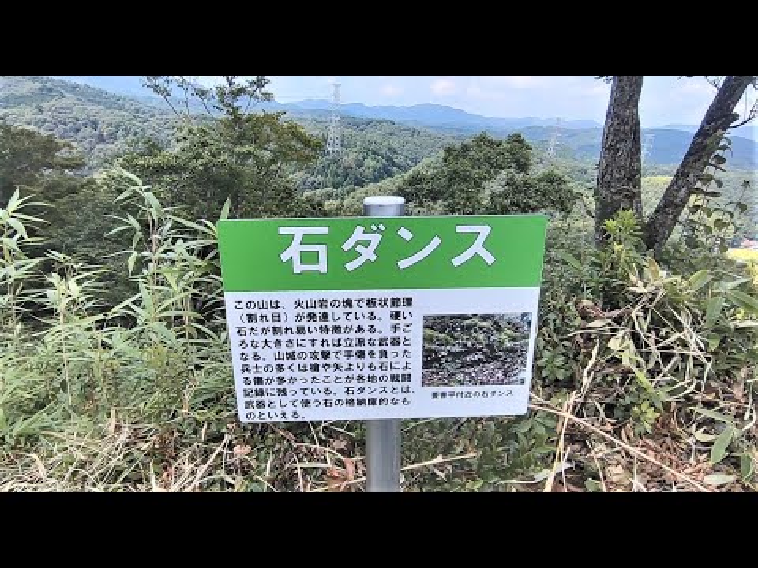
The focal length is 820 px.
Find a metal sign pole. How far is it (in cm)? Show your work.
Position in the image: (382, 429)
Opposite edges: (382, 196), (382, 489)
Apparent span = 489 − 196 = 293 px
Actual span ≈ 47.7 cm
Distance from the camera = focal length × actual span / apparent span = 820 × 47.7 / 293 = 133.5 cm
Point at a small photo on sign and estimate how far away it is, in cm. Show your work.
Position in the image: (476, 349)
Opposite edges: (424, 355), (528, 344)
Apparent span = √((528 − 424)² + (355 − 344)²) = 105 px
Actual span ≈ 16.4 cm
Distance from the camera = focal length × actual span / apparent span = 820 × 16.4 / 105 = 128.1 cm
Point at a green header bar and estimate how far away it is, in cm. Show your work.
Position in the image: (382, 253)
Opposite edges: (221, 256), (544, 250)
Apparent span = √((544 − 221)² + (256 − 250)²) = 323 px
Actual span ≈ 46.6 cm
Distance from the camera = focal length × actual span / apparent span = 820 × 46.6 / 323 = 118.3 cm
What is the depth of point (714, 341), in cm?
147.7
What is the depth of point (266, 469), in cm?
146.3
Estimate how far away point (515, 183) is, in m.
1.557
